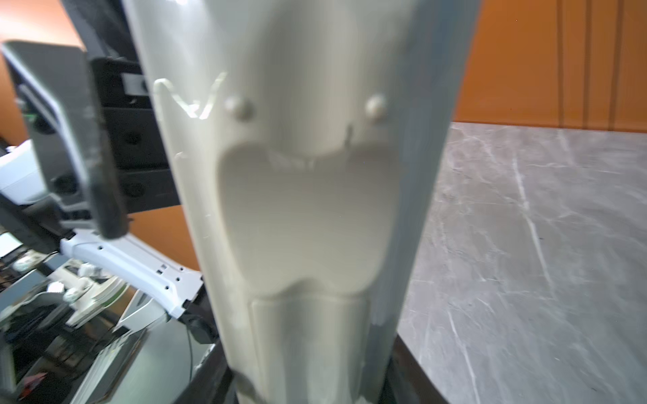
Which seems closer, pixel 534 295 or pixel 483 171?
pixel 534 295

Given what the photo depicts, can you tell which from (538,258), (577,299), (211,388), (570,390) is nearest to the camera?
(211,388)

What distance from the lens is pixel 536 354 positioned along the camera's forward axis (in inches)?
9.52

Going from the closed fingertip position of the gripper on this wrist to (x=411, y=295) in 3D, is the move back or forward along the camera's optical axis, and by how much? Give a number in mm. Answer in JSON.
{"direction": "forward", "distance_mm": 263}

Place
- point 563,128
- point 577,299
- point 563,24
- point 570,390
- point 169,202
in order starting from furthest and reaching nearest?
1. point 563,128
2. point 563,24
3. point 577,299
4. point 570,390
5. point 169,202

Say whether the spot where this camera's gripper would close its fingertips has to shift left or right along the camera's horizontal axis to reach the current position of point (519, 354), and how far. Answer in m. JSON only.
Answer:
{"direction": "right", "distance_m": 0.224}

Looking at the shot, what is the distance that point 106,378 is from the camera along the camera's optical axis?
595 mm

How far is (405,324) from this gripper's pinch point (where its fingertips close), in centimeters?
29.9

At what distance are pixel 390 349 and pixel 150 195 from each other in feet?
0.411

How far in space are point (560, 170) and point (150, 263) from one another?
28.11 inches

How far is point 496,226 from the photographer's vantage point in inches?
14.65

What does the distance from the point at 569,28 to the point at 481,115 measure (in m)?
0.240

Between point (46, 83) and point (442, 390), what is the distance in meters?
0.381

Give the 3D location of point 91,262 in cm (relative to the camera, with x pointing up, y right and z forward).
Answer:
(-9.6, -34.4, 34.7)

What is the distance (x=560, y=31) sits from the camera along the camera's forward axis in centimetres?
40.9

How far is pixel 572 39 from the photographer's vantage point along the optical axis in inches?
15.83

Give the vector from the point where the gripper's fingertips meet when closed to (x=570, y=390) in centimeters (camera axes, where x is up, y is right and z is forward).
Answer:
(-12.2, 24.1, 11.9)

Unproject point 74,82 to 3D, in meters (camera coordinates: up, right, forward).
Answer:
(0.036, -0.082, 0.077)

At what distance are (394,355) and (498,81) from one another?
70.1cm

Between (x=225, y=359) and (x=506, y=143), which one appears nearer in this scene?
(x=225, y=359)

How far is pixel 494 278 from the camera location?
317mm

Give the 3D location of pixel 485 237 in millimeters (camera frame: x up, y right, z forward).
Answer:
(-63, 276, 368)

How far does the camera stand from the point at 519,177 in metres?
0.422

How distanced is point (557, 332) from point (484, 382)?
0.309ft

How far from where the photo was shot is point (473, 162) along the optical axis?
1.688 feet

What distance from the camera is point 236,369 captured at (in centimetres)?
6.7

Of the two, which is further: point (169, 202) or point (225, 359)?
point (169, 202)
